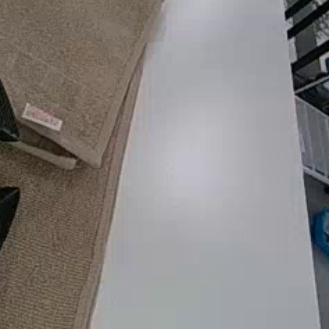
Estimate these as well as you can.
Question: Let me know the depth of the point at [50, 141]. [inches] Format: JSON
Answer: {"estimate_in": 8}

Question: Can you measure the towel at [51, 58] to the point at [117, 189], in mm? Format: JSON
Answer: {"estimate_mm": 121}

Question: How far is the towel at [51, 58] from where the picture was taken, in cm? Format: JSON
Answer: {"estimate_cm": 24}

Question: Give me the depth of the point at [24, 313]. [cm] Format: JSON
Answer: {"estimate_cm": 18}

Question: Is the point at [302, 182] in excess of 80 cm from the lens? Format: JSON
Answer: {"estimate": false}

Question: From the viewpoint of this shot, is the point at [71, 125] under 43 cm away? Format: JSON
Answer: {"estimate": true}

